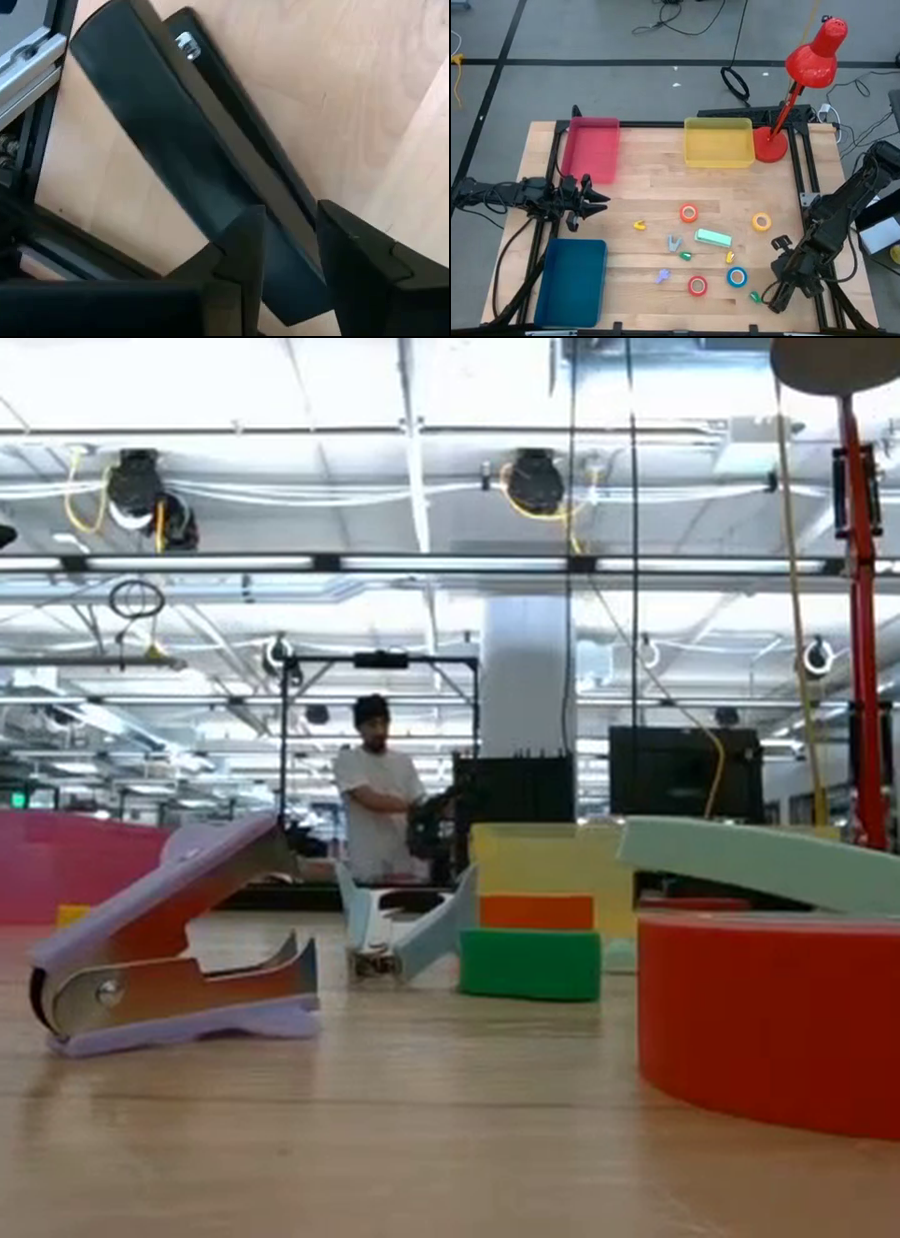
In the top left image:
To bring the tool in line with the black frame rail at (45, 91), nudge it left.
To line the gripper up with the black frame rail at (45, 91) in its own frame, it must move 0.027 m up.
